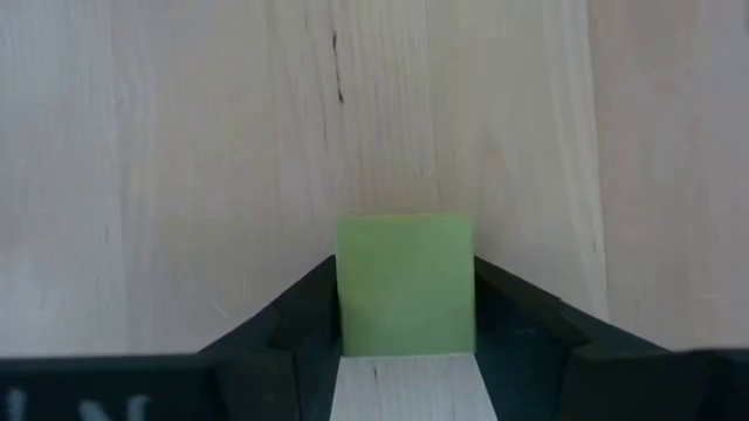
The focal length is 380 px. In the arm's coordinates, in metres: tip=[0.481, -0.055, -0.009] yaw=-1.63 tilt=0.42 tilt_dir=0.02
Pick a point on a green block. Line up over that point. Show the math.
Green block: pixel (404, 253)
Going straight down, the gripper lands at: (413, 274)
Offset right in the picture ≈ -0.004 m
Offset up in the picture ≈ 0.008 m
Picture right, in the arm's axes = (cos(yaw), sin(yaw)) = (cos(-1.63), sin(-1.63)) = (-0.059, -0.998)
Picture up, in the arm's axes = (-sin(yaw), cos(yaw)) = (0.998, -0.059)
Move = offset right × picture right + offset up × picture up = -0.004 × (-0.059, -0.998) + 0.008 × (0.998, -0.059) = (0.008, 0.004) m
Target = tip + move = (0.481, -0.055) + (0.008, 0.004) = (0.489, -0.051) m
Length of the move = √(0.008² + 0.004²) = 0.009 m
Lined up before the move (within 0.02 m)? 0.009 < 0.02, so yes
